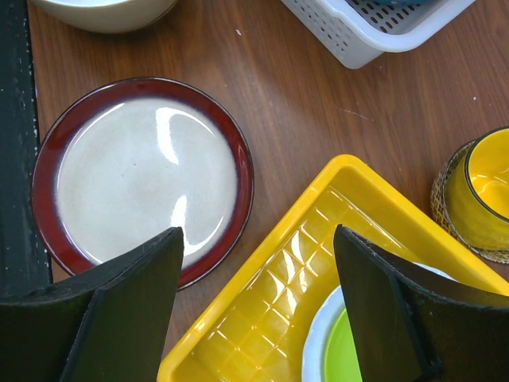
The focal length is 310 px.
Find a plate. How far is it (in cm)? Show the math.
Pixel: (145, 157)
Edges: (36, 165), (252, 194)
Apparent size = sqrt((252 - 36)^2 + (194 - 165)^2) = 218 px
Real size ≈ 19.9 cm
Distance from the camera = focal length * real size / apparent size = 310 * 19.9 / 218 = 28.3 cm
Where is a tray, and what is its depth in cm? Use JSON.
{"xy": [248, 337], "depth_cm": 29.9}
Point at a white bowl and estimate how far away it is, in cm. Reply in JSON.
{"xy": [103, 16], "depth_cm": 26.7}
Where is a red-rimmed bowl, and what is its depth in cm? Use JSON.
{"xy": [69, 129], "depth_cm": 29.0}
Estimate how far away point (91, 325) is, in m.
0.07
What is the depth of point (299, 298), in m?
0.31
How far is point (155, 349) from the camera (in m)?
0.11
